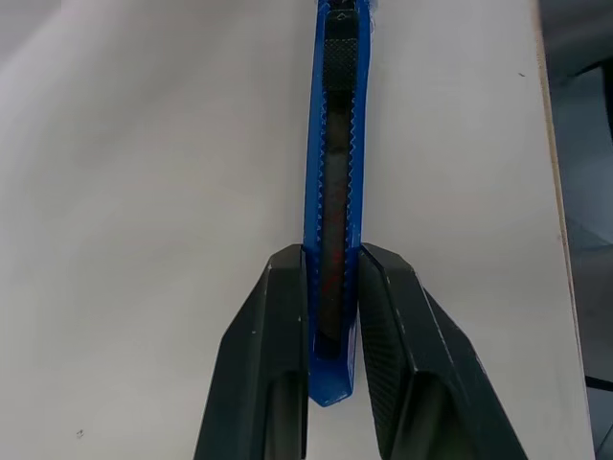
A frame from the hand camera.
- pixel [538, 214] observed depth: 9.8 cm
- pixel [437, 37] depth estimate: 10.9 cm
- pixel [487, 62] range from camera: 10.8 cm
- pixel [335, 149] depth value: 10.0 cm
